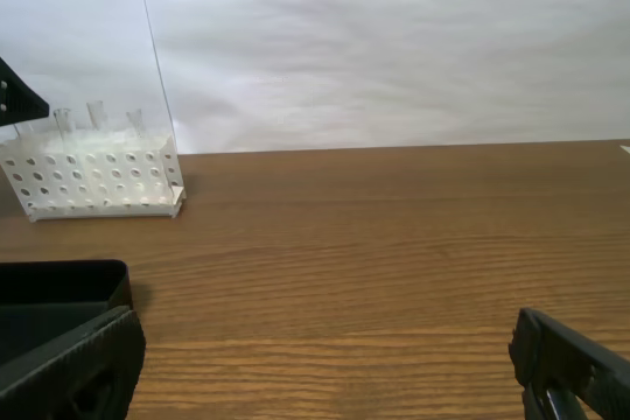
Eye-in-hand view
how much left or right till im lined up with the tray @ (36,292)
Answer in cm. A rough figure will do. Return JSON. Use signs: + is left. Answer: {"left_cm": 26}
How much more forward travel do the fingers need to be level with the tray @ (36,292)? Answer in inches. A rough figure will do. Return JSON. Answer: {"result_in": 6}
